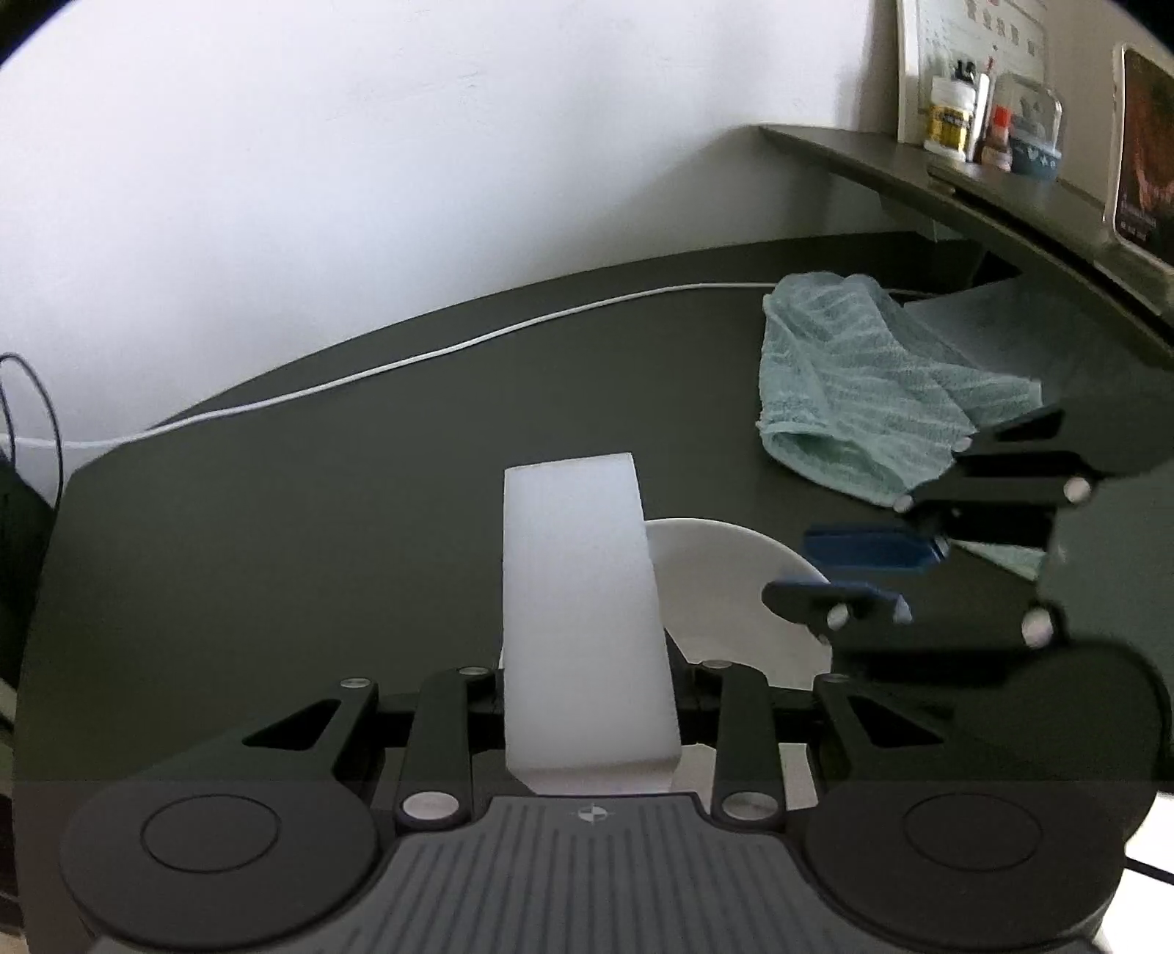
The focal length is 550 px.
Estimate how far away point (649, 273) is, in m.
0.433
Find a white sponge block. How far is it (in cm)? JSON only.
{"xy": [588, 684], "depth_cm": 9.4}
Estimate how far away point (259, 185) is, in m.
0.279
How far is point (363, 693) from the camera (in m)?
0.088
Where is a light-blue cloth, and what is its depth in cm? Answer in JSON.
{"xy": [870, 402], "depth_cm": 30.6}
